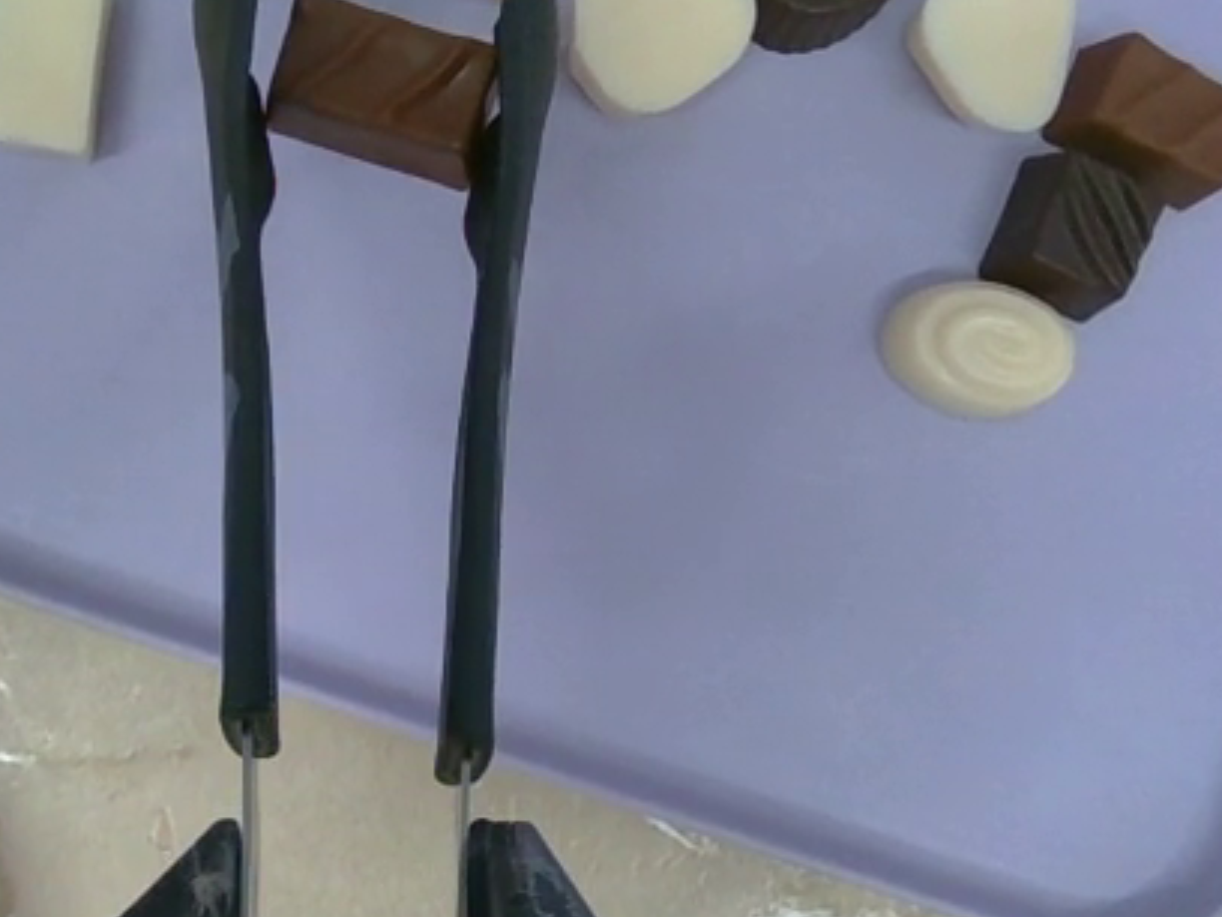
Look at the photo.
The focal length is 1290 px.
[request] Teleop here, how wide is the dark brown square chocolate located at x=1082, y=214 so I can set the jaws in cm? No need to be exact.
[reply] 3
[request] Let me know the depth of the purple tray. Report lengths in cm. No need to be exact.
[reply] 27
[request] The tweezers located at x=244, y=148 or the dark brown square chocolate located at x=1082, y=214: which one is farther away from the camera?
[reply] dark brown square chocolate
